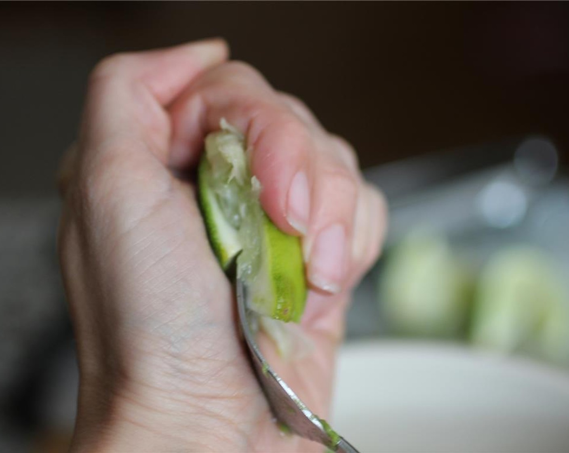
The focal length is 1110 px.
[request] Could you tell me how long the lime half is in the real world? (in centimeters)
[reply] 5.0 cm
